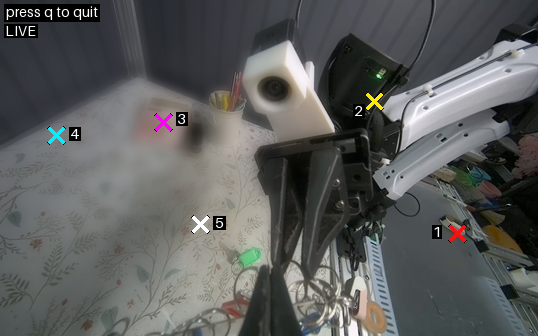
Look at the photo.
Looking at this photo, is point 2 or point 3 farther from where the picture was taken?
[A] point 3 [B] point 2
[A]

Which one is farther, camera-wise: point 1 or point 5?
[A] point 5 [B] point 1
[B]

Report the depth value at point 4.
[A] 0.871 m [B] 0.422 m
[B]

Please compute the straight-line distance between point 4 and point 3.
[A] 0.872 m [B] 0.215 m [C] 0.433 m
[B]

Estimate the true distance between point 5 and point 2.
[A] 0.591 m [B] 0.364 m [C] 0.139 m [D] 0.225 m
[B]

